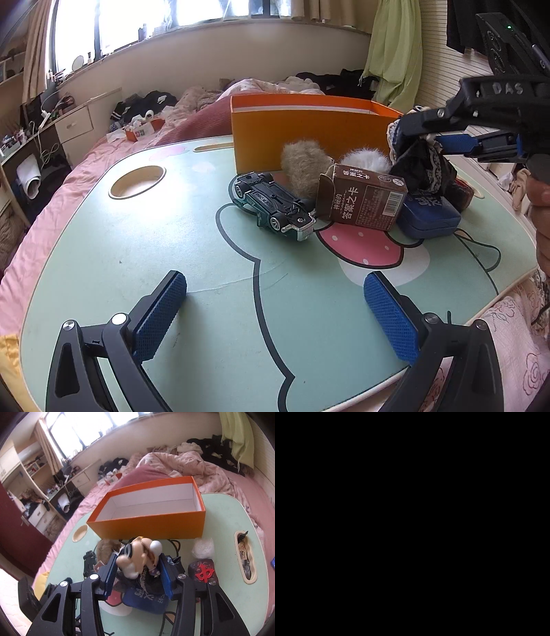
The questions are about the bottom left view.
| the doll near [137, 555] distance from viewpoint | 9.1 centimetres |
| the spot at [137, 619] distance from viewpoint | 12.0 centimetres |
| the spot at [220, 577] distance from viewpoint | 11.4 centimetres |
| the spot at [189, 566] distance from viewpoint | 13.3 centimetres |
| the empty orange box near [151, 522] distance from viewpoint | 17.1 centimetres |
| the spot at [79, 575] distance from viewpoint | 21.8 centimetres |
